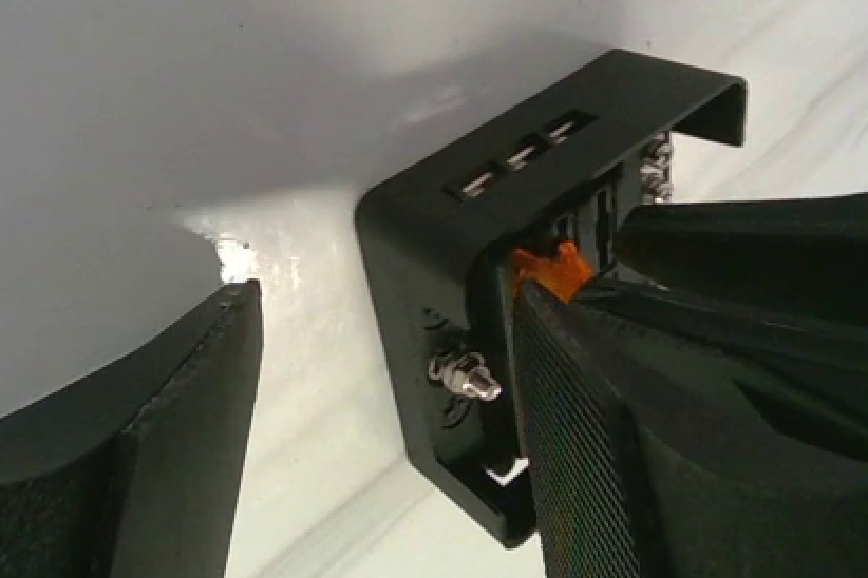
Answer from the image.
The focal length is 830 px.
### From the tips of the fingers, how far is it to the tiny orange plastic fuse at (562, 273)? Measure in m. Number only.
0.042

